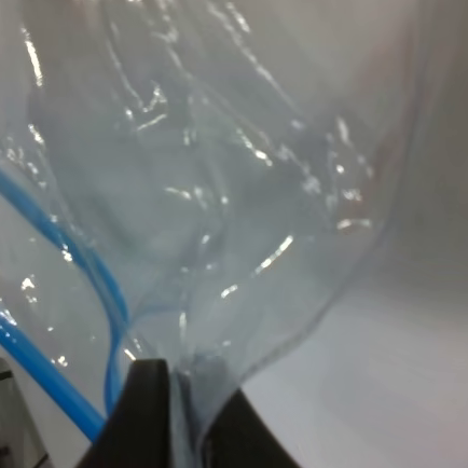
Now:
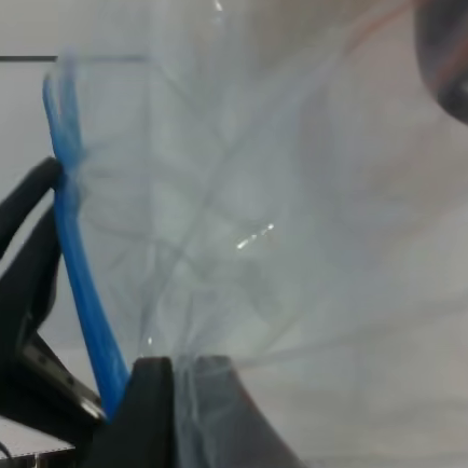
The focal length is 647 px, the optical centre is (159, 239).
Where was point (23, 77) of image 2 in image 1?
out of view
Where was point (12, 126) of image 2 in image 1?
out of view
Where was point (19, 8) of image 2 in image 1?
out of view
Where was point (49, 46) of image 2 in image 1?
out of view
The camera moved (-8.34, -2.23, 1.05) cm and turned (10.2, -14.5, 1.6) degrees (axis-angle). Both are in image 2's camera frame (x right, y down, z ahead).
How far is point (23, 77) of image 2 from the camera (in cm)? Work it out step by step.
Match in image 1: out of view, so can't triangulate
Depth by eye ≈ 82.7 cm
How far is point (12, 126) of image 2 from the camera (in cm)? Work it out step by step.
Match in image 1: out of view, so can't triangulate
Depth by eye ≈ 85.3 cm
